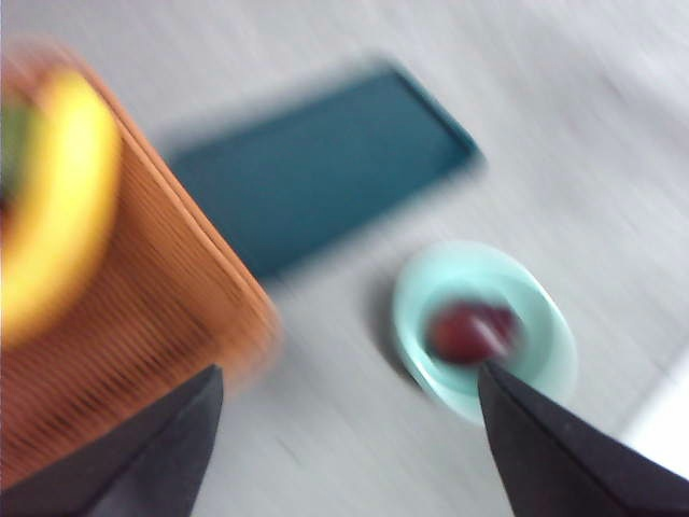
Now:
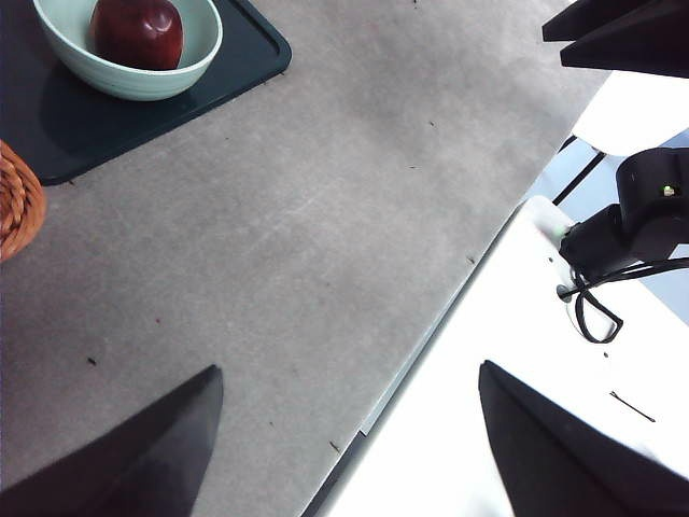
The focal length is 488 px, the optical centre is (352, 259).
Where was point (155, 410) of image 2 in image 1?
on the gripper
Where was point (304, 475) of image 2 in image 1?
out of view
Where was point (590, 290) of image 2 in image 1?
out of view
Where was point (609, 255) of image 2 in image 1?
out of view
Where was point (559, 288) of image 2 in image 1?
out of view
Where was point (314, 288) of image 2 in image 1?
hidden
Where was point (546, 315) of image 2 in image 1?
out of view
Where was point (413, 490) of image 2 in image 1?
out of view
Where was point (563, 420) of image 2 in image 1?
on the gripper
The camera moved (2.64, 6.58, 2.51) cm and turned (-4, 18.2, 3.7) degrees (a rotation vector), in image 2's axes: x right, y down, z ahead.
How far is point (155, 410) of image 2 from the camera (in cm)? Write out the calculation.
Match in image 1: it moves with the camera, so can't triangulate
Estimated depth ≈ 9.7 cm
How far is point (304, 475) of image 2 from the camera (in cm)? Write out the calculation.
Match in image 1: out of view, so can't triangulate
Estimated depth ≈ 31.1 cm
